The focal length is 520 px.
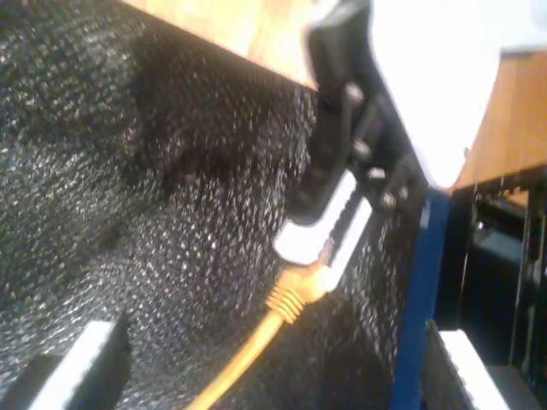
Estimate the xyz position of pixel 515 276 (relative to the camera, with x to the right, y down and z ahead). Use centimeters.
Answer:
(26.4, 8.2, 58.6)

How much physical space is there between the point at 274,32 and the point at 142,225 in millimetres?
323

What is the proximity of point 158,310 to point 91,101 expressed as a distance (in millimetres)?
210

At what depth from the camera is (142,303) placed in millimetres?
495

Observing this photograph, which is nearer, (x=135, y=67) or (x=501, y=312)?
(x=135, y=67)

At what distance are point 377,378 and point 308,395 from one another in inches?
3.51

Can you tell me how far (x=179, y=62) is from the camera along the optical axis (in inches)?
21.28

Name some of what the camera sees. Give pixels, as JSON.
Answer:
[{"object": "cable", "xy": [257, 346]}]

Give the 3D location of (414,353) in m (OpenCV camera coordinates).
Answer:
(0.158, 0.177, 0.618)

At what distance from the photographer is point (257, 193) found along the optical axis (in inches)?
21.95

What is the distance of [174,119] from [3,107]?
15.3 centimetres

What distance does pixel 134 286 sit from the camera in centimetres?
49.4

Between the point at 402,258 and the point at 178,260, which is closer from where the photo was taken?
the point at 178,260

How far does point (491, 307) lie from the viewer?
1.989 ft

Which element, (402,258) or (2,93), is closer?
(2,93)

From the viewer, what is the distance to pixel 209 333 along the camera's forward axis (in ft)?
1.70

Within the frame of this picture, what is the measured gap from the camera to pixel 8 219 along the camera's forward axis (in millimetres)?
459

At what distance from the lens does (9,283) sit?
1.484 ft
